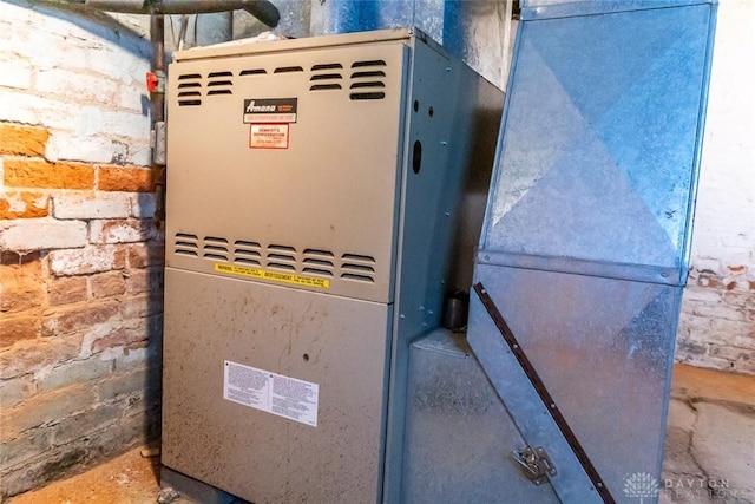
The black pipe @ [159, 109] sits 1.6 m from the camera.
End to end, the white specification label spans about 0.2 m.
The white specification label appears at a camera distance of 1.4 m.
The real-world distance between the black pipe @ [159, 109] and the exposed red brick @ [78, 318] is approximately 0.5 m.
